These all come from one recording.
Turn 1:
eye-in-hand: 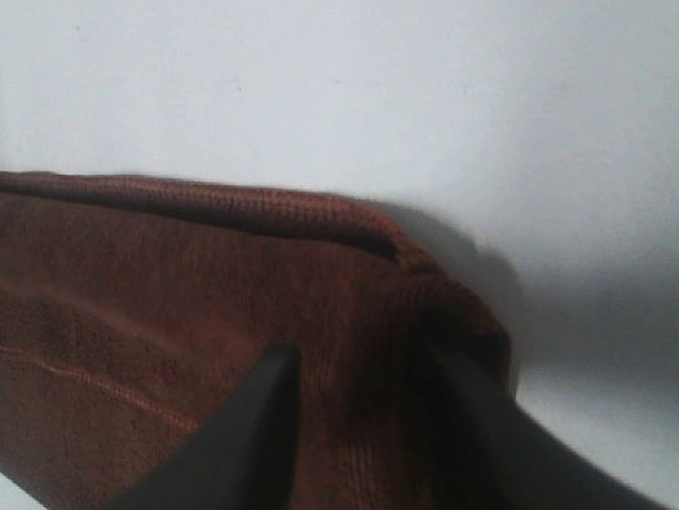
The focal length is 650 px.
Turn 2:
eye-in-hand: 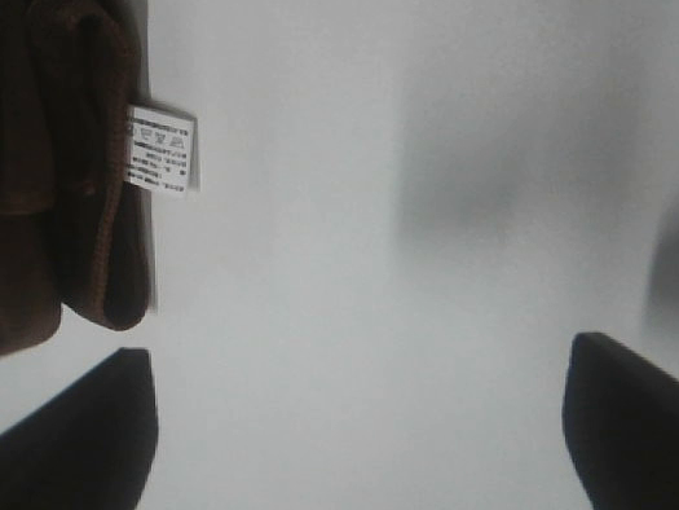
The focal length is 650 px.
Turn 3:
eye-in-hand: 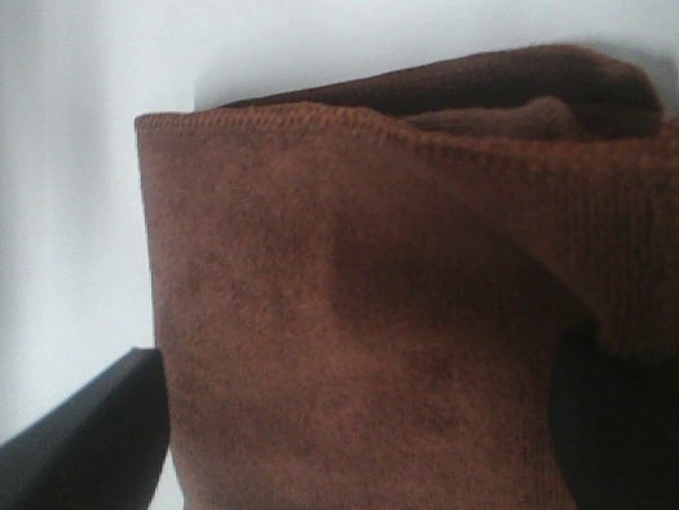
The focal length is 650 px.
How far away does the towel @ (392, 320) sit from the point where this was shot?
about 5.5 in

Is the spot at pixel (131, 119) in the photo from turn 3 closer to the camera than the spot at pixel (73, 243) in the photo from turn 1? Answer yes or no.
no

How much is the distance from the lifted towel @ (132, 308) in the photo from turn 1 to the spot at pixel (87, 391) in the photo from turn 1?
about 2.0 in

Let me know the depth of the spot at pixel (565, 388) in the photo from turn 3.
about 4.4 in

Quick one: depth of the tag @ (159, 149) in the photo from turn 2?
about 8.0 in

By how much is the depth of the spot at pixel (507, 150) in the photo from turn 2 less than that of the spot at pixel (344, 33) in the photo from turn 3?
1.0 in

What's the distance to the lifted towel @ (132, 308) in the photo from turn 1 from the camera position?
about 7.3 in

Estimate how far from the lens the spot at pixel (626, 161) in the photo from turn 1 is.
about 4.5 in

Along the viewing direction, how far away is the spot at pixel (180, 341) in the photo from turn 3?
about 7.2 in

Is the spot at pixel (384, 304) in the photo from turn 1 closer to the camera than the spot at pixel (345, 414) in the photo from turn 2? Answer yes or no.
yes

